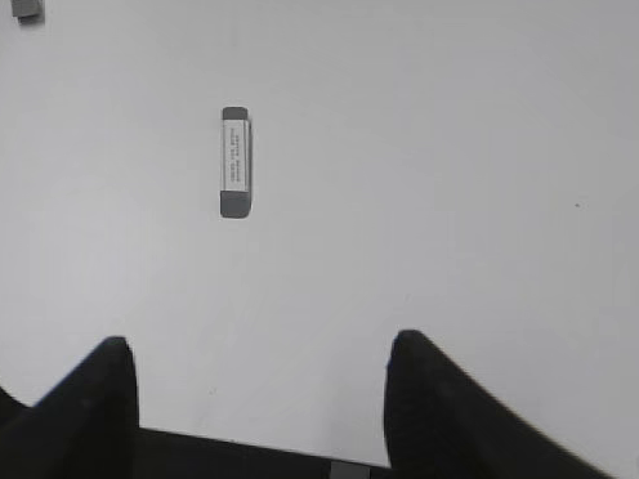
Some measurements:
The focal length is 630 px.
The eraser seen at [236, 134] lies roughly 25 centimetres from the fingertips.
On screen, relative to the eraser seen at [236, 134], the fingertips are lower.
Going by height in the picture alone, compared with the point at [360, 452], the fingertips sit higher.
